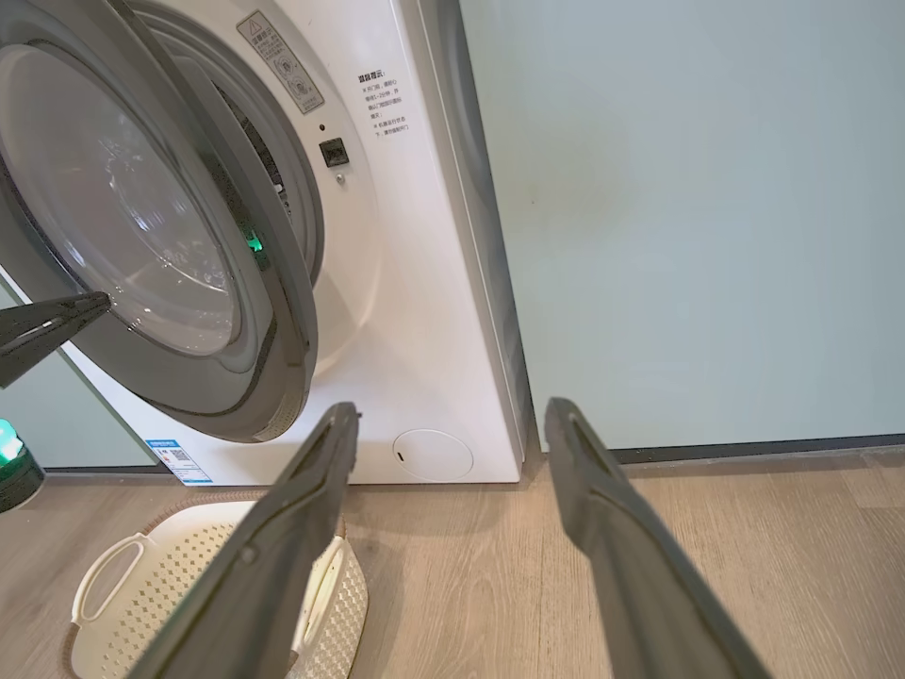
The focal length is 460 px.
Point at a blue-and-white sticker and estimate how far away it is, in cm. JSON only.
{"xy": [165, 446], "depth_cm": 74.3}
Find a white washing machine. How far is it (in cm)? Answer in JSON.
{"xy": [206, 157], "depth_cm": 28.5}
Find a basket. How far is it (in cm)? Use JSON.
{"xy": [110, 635], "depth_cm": 49.8}
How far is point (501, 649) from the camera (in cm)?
49.1
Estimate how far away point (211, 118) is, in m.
0.280
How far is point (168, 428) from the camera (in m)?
0.709
